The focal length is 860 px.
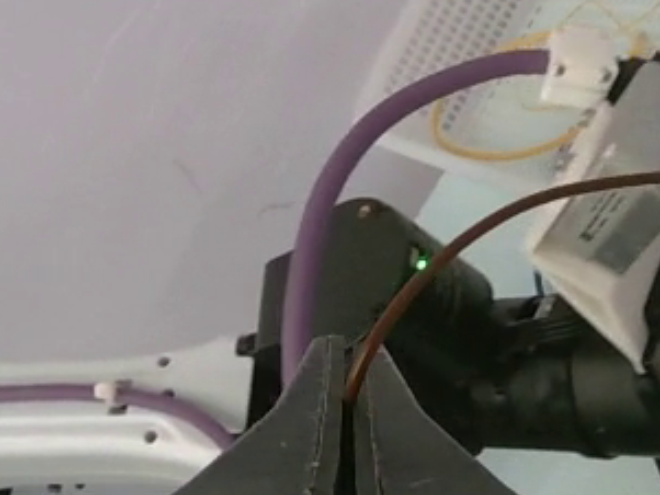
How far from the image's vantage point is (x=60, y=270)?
0.78 metres

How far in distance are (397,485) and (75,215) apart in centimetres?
72.6

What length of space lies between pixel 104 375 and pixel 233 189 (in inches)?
18.54

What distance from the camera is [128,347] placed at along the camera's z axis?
2.740 feet

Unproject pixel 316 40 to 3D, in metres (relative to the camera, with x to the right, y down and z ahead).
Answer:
(-0.012, -0.192, 0.799)

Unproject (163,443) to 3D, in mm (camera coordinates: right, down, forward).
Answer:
(-65, 76, 335)

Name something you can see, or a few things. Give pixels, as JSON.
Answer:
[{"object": "thin brown cable", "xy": [461, 239]}]

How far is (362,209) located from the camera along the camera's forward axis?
271mm

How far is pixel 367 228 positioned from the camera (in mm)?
267

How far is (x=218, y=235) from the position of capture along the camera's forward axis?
0.83 meters

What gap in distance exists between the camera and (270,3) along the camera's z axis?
2.521 feet

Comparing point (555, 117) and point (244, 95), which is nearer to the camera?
point (555, 117)

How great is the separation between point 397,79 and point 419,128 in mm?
50

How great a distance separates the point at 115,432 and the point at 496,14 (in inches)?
24.45

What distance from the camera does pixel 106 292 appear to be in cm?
80.6

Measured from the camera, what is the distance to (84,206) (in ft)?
2.52

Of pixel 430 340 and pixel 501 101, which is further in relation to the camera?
pixel 501 101
